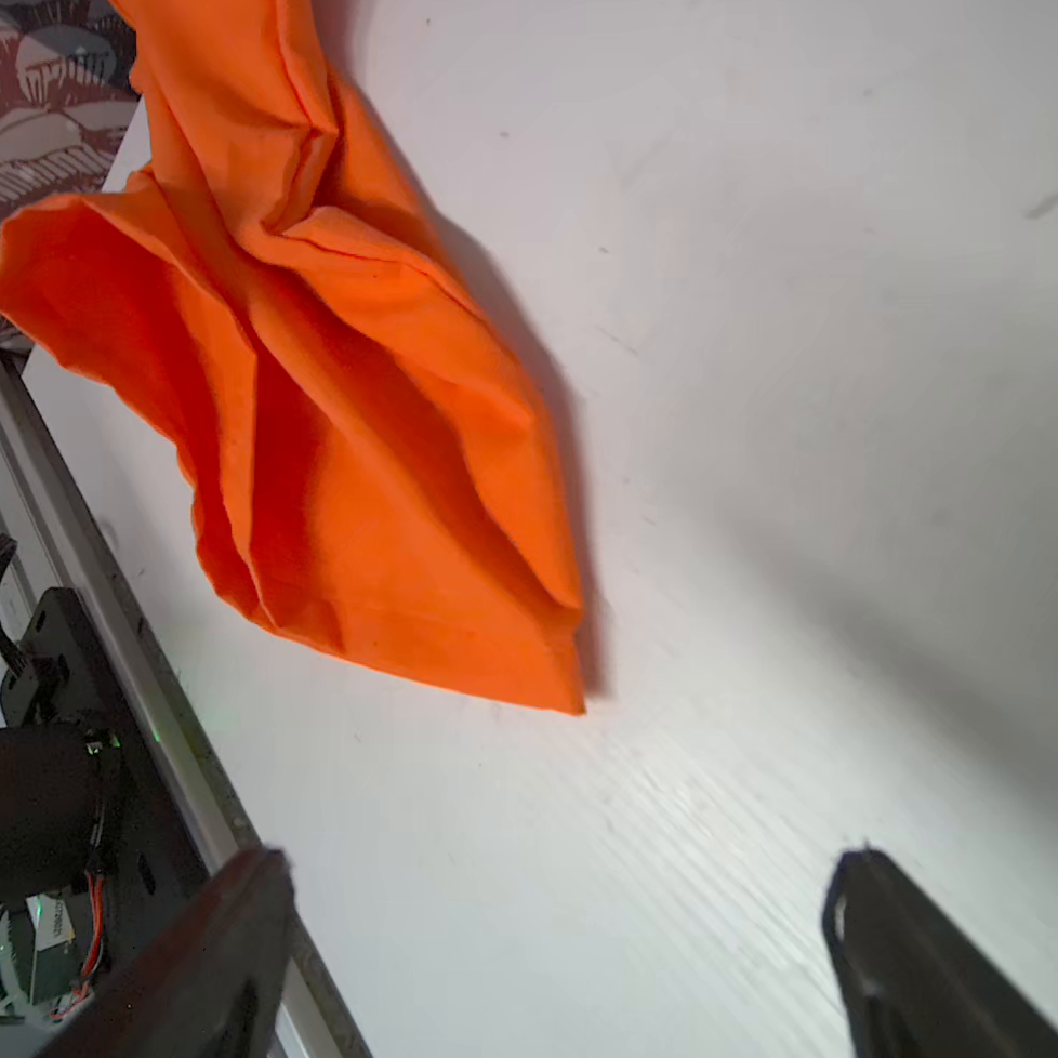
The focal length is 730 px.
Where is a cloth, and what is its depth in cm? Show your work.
Location: (252, 290)
Endpoints: (65, 366), (433, 231)
Size in pixels = sqrt((433 - 65)^2 + (366 - 231)^2) = 392 px
True size: about 13.5 cm
Depth = focal length * true size / size in pixels = 730 * 13.5 / 392 = 25.1 cm
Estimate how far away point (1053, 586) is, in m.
0.147
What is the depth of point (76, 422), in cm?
38.6
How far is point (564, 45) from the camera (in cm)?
23.7
